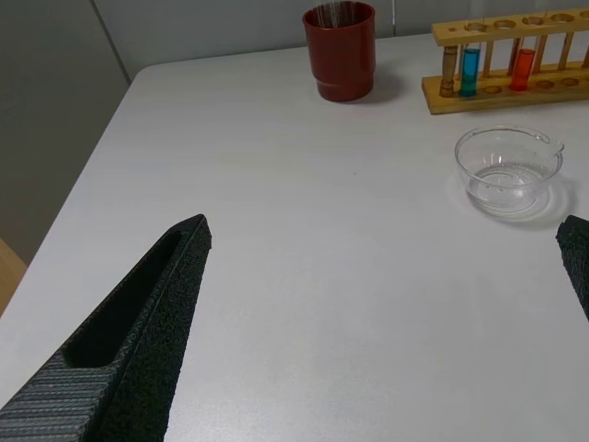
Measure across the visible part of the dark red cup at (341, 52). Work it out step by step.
True span: about 7.3 cm
Edge pixels: (310, 58), (374, 46)
Span in the image = sqrt((374 - 310)^2 + (58 - 46)^2) = 65 px
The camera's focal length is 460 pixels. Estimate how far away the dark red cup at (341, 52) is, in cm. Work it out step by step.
Depth = focal length * true span / span in the image = 460 * 7.3 / 65 = 51.7 cm
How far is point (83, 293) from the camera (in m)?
0.372
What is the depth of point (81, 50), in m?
0.659
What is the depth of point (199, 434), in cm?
28.1
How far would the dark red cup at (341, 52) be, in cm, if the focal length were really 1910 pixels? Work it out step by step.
Depth = focal length * true span / span in the image = 1910 * 7.3 / 65 = 214.5 cm
